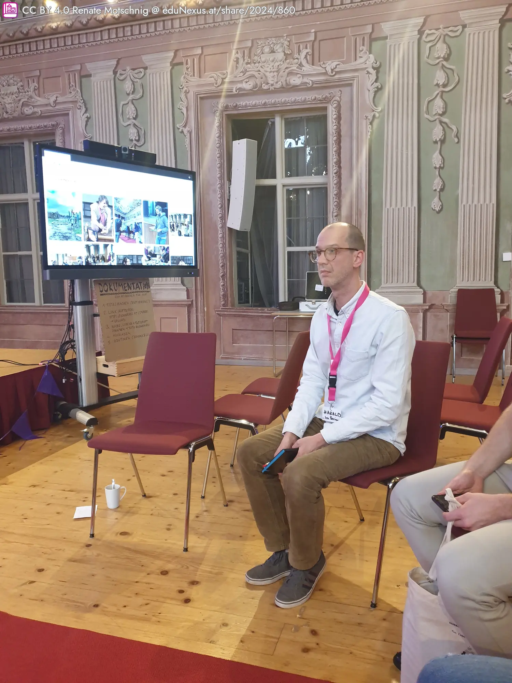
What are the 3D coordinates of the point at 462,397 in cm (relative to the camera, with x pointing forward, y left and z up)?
(284, -111, -30)

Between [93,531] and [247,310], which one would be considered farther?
[247,310]

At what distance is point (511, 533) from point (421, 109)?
5.39 m

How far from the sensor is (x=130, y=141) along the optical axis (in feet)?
21.5

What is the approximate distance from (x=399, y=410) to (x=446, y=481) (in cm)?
41

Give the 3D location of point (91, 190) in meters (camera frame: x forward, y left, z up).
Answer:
(3.87, 1.20, 1.11)

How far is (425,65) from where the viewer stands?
5.54m

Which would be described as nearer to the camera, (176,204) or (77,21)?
(176,204)

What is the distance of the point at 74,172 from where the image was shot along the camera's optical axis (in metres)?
3.75

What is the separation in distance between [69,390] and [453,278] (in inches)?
160

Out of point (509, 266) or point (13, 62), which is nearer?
point (509, 266)

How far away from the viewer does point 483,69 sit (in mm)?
5344

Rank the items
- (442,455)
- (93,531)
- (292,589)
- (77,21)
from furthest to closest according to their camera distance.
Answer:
(77,21) > (442,455) > (93,531) > (292,589)

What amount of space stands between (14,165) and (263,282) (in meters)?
3.89

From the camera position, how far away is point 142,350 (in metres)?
4.18

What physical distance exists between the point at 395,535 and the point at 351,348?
947 mm

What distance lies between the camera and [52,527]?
248 centimetres

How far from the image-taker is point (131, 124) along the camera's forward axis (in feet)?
21.3

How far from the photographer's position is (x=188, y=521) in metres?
2.23

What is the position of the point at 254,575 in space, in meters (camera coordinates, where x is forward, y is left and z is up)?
(1.99, 0.00, -0.88)

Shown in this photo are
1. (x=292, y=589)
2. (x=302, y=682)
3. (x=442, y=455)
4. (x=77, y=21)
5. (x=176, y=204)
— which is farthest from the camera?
(x=77, y=21)

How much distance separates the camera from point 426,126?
561 cm

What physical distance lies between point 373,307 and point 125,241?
2674mm
